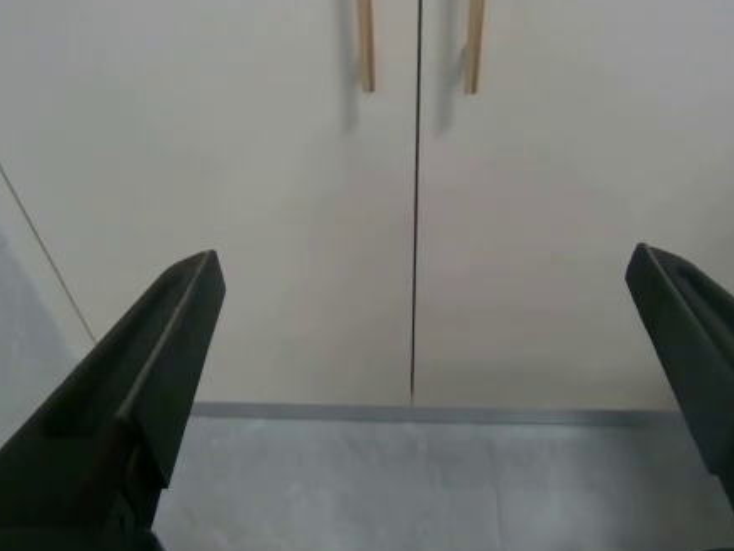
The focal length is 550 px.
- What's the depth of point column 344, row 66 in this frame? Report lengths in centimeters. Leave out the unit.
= 43.3
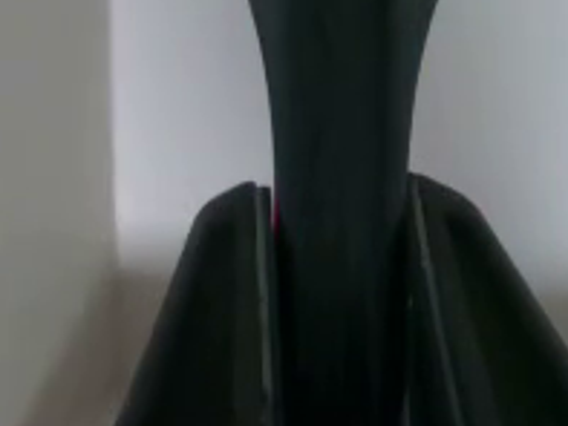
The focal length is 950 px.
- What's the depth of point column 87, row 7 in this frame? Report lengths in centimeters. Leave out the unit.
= 40.0
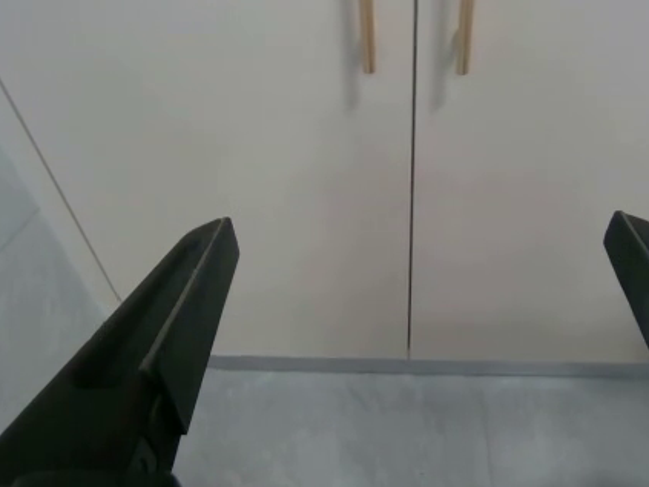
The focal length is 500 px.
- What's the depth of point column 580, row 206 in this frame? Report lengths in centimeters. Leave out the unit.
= 51.9
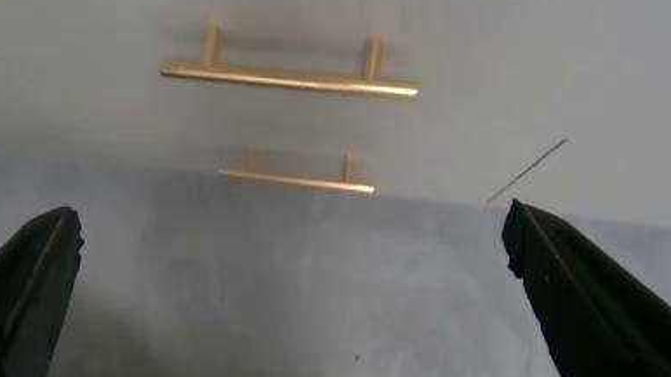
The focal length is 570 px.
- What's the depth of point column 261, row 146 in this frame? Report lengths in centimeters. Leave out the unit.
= 54.9
